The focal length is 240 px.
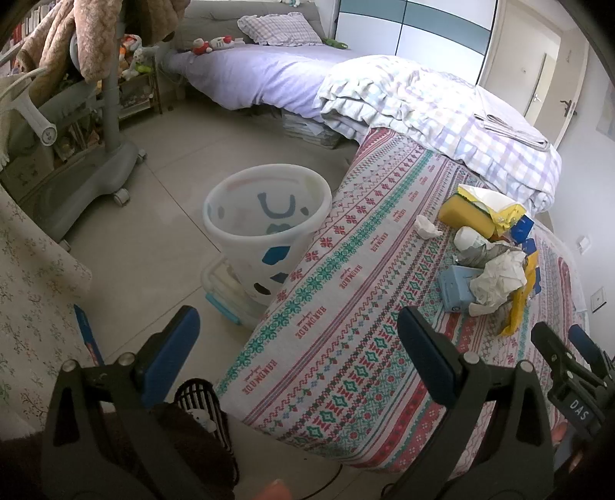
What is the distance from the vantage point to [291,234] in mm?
270

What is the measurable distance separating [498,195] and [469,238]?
12.2 cm

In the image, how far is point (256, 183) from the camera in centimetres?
40.2

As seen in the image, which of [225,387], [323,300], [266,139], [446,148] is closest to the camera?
[225,387]

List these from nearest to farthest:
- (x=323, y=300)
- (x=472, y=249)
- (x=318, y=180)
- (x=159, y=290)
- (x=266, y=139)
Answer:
(x=323, y=300) → (x=472, y=249) → (x=318, y=180) → (x=159, y=290) → (x=266, y=139)

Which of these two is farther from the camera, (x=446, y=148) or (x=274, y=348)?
(x=446, y=148)

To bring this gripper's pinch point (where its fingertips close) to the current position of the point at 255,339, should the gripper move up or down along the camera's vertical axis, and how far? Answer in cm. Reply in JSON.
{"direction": "down", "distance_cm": 5.5}

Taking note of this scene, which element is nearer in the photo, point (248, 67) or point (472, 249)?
point (472, 249)

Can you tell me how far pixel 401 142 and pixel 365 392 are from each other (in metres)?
0.504

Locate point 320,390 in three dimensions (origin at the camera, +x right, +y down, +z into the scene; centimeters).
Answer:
(2.0, 12.8, 17.6)

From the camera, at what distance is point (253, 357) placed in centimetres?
19.1

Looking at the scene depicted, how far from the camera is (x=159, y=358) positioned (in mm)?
65

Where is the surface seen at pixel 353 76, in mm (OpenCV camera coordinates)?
(142, -430, 495)

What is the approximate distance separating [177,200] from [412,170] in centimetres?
71.4

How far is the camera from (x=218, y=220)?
0.357m

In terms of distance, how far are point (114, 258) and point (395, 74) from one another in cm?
95.1

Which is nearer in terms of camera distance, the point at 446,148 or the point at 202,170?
the point at 446,148

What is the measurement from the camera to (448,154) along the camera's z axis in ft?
1.384

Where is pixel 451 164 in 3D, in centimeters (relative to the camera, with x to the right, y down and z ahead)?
(35.2, -18.0, 44.3)

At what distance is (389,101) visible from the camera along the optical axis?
473 millimetres

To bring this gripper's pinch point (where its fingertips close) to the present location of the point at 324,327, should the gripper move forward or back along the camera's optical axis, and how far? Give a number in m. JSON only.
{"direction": "forward", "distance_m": 0.084}

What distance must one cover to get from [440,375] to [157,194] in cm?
91.0

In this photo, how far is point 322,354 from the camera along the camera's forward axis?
198mm

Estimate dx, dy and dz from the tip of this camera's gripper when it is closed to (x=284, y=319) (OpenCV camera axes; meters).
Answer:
(-0.013, 0.038, 0.085)

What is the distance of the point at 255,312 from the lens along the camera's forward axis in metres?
0.408

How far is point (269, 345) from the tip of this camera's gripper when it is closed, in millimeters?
93

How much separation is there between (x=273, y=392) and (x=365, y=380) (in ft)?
0.275
